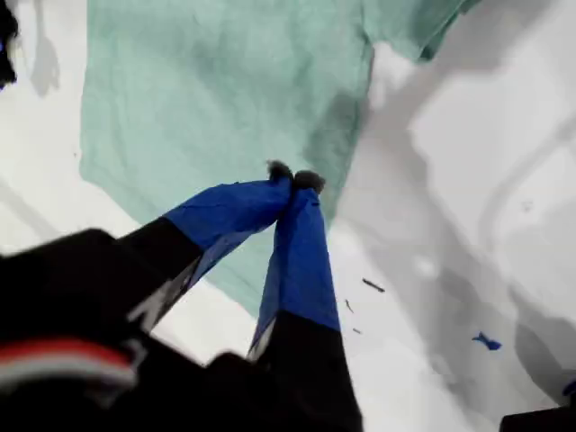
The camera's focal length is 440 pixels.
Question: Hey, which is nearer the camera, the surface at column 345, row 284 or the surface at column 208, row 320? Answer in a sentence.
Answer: Of the surface at column 345, row 284 and the surface at column 208, row 320, the shallower in depth is the surface at column 345, row 284.

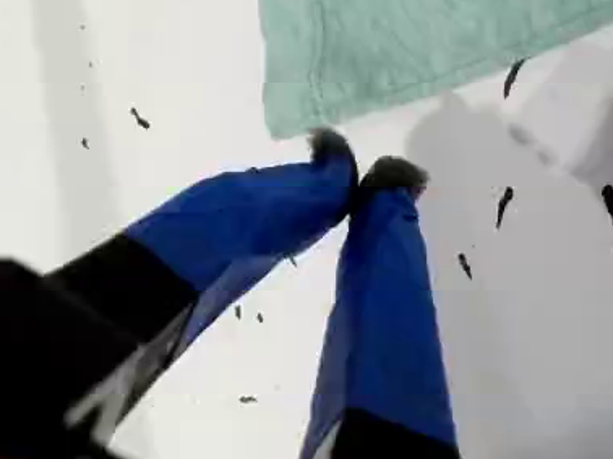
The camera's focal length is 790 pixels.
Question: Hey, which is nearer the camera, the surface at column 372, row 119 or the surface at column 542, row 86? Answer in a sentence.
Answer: Of the surface at column 372, row 119 and the surface at column 542, row 86, the shallower in depth is the surface at column 542, row 86.

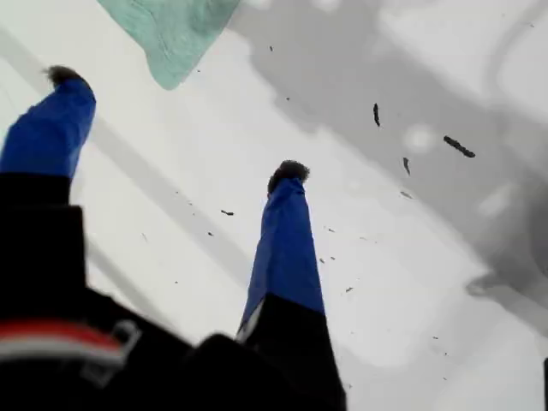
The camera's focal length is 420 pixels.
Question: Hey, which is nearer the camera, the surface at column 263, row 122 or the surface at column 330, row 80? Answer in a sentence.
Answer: Of the surface at column 263, row 122 and the surface at column 330, row 80, the shallower in depth is the surface at column 330, row 80.

